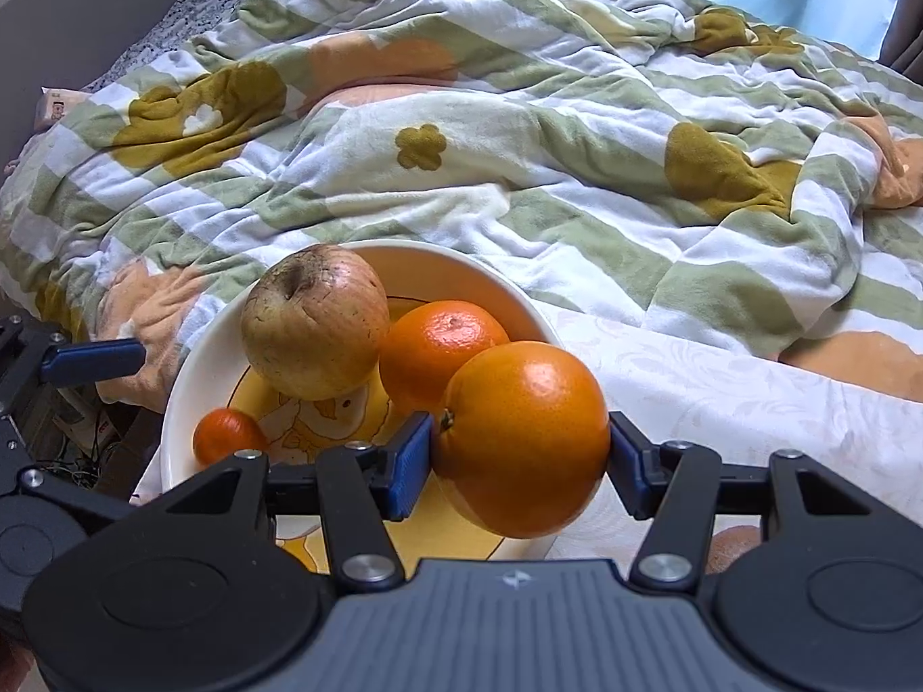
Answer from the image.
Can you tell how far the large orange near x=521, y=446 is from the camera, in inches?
4.3in

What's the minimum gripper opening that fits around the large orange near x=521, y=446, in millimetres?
41mm

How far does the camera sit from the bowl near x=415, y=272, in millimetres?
249mm

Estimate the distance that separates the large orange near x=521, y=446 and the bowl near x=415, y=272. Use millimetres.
155mm

